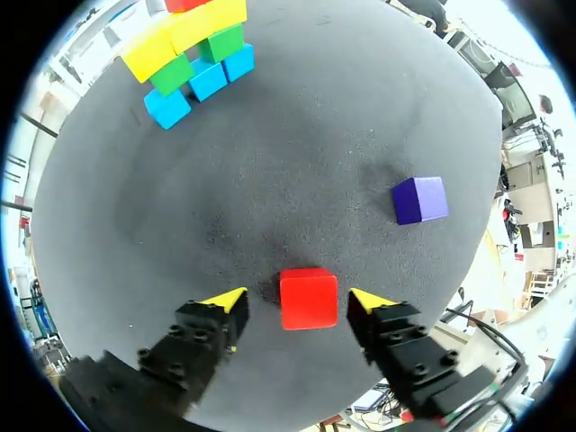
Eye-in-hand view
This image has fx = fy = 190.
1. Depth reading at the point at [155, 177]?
12.1 centimeters
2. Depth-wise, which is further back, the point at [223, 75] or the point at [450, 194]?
the point at [450, 194]
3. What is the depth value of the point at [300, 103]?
13.6 centimeters
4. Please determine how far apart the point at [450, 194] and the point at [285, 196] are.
15.9 centimeters
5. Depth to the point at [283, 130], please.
13.2 centimeters
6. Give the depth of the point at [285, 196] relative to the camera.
12.7 centimeters
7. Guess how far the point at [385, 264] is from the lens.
12.8 centimeters
